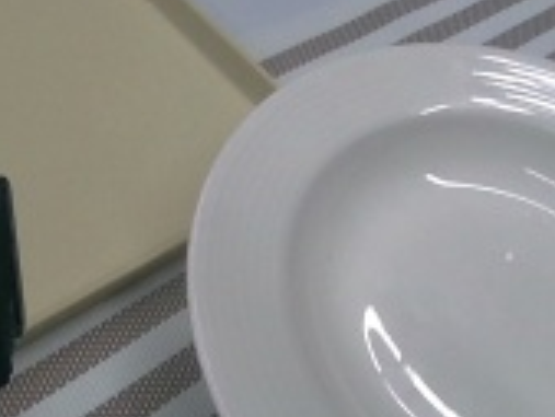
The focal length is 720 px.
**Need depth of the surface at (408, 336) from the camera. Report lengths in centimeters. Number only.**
23.7

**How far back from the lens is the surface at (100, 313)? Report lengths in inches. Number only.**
9.1

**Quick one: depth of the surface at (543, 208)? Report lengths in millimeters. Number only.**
272

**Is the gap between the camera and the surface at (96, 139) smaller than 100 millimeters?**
no

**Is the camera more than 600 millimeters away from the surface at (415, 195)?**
no

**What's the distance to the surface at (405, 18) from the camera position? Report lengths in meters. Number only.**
0.344

